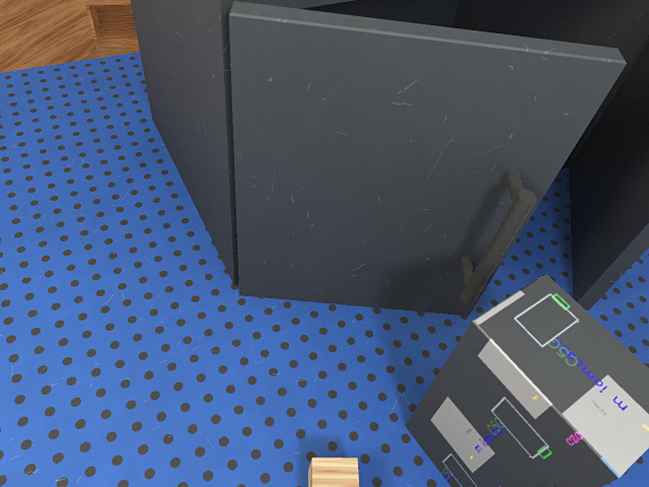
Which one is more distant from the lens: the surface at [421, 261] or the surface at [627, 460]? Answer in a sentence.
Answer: Comparing the surface at [627, 460] and the surface at [421, 261], the more distant object is the surface at [421, 261].
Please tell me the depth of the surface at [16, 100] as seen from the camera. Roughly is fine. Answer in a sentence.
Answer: The image puts the surface at [16, 100] at a depth of 59 centimetres.
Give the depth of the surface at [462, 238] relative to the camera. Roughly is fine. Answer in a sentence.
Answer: The image puts the surface at [462, 238] at a depth of 38 centimetres.
